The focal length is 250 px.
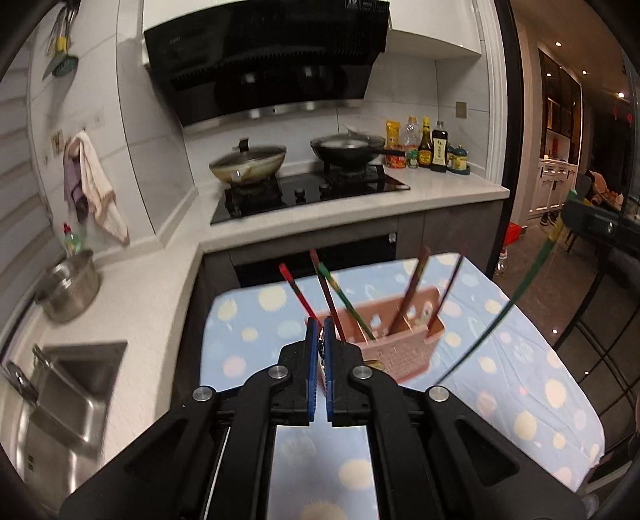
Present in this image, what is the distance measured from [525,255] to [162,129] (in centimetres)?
276.5

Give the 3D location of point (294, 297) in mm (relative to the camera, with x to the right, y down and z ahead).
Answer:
(-58, 80, 529)

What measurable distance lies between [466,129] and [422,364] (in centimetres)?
126.0

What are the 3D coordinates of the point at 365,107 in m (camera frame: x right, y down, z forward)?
(0.234, -0.805, 1.114)

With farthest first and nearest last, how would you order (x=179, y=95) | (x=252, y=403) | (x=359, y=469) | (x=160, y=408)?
(x=179, y=95) → (x=160, y=408) → (x=359, y=469) → (x=252, y=403)

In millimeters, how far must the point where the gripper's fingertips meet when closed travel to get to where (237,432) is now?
83

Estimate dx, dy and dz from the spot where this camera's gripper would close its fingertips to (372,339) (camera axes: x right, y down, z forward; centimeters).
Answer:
(7.4, 7.8, 20.4)

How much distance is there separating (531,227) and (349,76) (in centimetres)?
269.6

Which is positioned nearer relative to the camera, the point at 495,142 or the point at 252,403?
the point at 252,403

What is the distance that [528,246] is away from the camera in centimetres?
182.7

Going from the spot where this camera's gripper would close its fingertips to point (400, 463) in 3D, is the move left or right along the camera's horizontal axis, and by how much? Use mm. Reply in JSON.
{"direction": "right", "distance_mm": 19}

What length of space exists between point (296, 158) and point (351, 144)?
1.344ft

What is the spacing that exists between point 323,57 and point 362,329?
1.01m

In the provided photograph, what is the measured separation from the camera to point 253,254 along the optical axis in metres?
0.78

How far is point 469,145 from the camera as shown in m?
1.04

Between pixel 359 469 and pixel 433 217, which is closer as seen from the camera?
pixel 359 469

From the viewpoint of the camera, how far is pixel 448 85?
3.280ft

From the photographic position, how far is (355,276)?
564mm

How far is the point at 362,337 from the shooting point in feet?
1.10

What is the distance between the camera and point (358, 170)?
99.6 cm

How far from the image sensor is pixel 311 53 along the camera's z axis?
70.9 centimetres

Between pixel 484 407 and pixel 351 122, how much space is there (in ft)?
4.25

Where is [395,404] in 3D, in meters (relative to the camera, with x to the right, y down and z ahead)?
(0.022, 0.043, 0.062)

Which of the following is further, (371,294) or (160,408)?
(371,294)

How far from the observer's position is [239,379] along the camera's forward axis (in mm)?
374

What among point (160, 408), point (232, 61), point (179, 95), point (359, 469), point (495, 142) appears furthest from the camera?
point (495, 142)

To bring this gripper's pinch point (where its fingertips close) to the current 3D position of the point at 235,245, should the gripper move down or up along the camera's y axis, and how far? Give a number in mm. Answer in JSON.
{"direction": "up", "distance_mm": 79}
